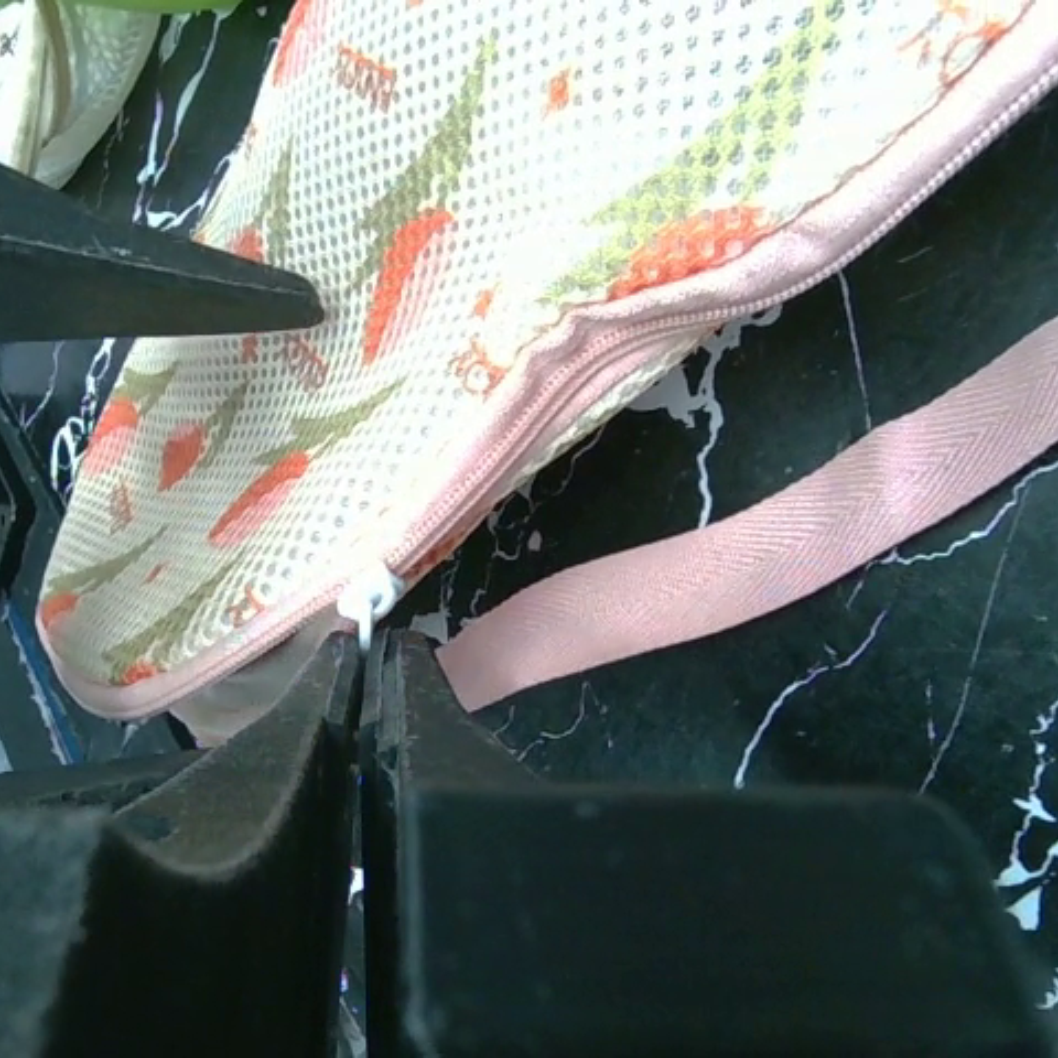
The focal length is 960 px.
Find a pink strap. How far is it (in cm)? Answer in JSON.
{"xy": [688, 585], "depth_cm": 19.0}
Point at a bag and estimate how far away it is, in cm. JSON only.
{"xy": [552, 181], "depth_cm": 14.4}
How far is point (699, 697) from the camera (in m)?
0.189
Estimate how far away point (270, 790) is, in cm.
8.2
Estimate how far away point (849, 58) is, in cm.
12.0
